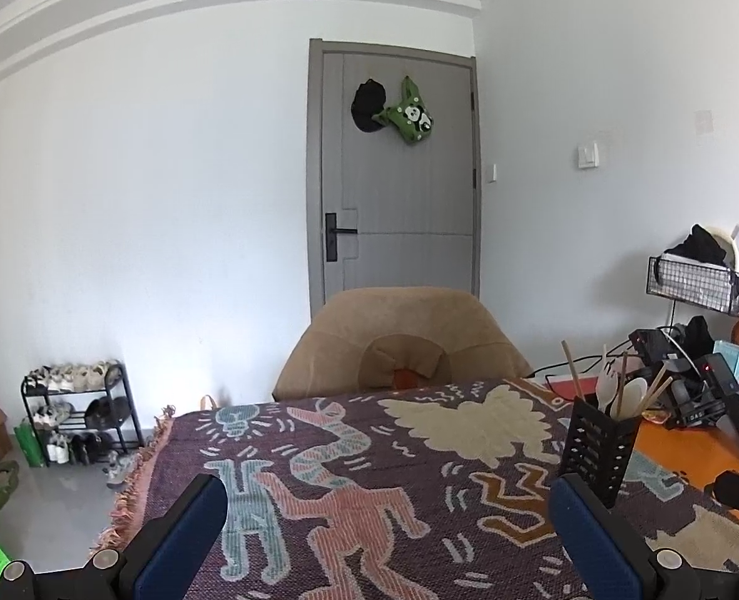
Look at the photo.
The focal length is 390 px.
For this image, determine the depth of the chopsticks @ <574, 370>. About 37.7 centimeters.
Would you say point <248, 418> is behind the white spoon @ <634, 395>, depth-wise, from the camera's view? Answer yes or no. Yes.
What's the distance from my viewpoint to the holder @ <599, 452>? About 33.1 centimeters.
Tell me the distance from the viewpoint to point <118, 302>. About 166.9 centimeters.
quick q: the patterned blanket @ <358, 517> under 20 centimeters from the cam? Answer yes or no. No.
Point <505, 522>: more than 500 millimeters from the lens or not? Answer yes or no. No.
